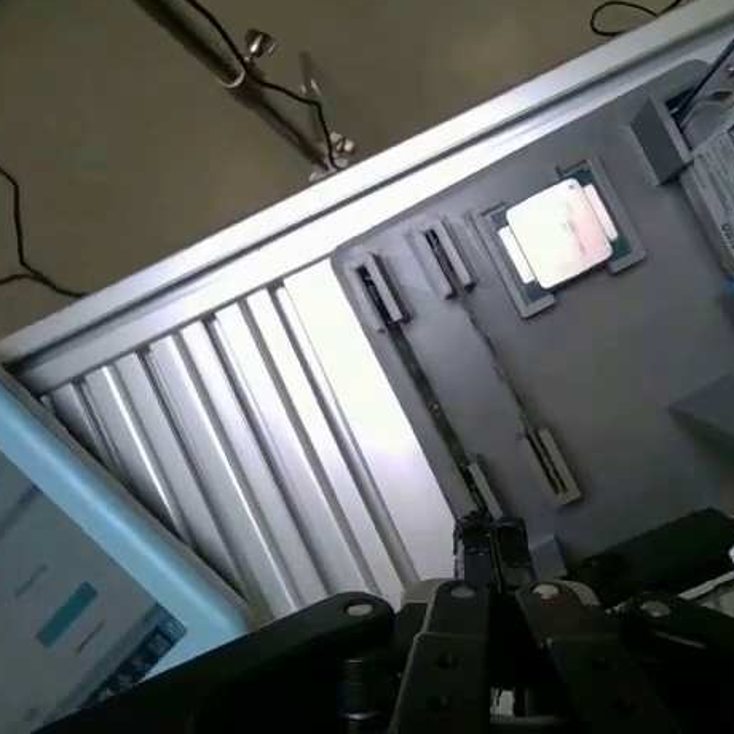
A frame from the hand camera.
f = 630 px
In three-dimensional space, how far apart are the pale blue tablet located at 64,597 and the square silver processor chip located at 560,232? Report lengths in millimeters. 295 mm
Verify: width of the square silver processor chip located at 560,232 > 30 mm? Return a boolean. True
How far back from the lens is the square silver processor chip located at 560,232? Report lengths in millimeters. 293 mm
